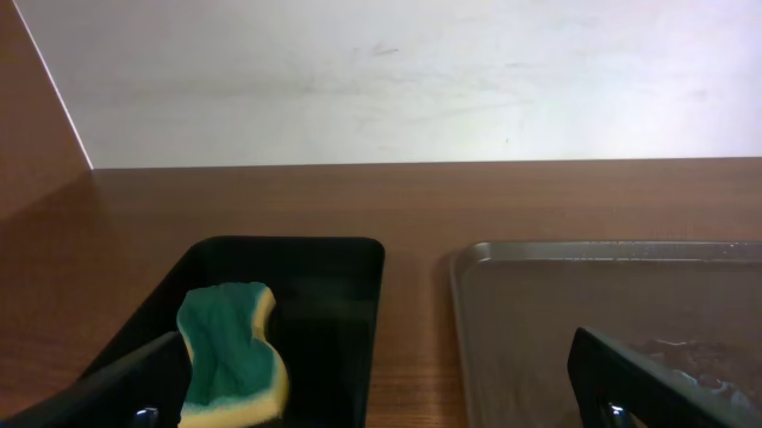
### What is the remaining forward travel for the fingers to reach the black tray at (318, 272)? Answer in a sentence.
Only counting the approach direction, the black tray at (318, 272) is forward of the fingertip plane by 0.246 m.

### Would you say the sponge is less than 0.39 m from the gripper's fingertips? (yes/no)
yes

### Does the black tray at (318, 272) lie left or right of the jaws? Answer in a sentence.
With respect to the fingers, the black tray at (318, 272) is located on the left.

